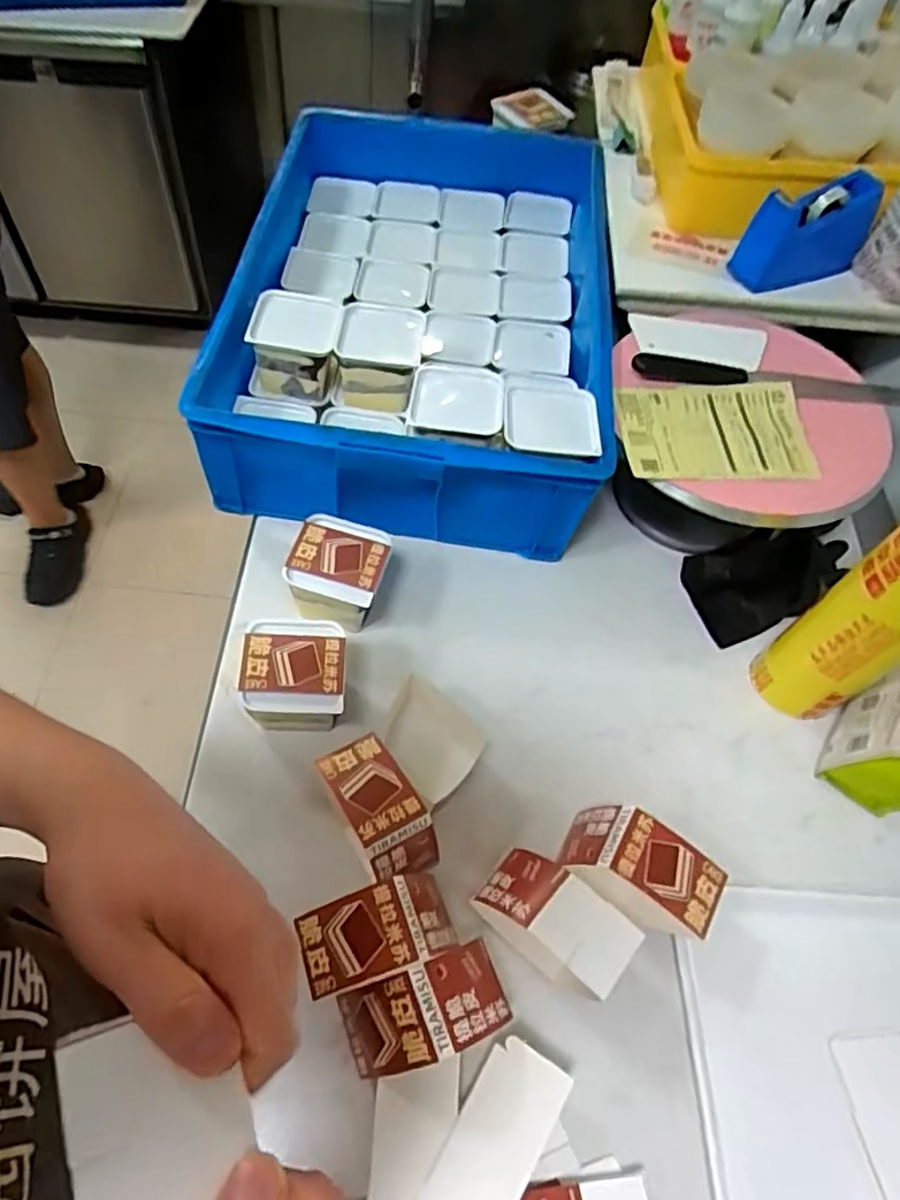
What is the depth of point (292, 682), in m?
0.591
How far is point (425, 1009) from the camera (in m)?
0.455
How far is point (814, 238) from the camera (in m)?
0.715
